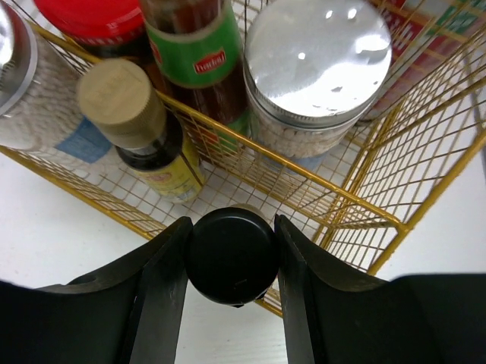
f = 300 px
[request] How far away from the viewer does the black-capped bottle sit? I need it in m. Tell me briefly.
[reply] Looks like 0.124 metres.
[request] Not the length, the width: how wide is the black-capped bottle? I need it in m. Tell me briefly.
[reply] 0.039 metres or so.
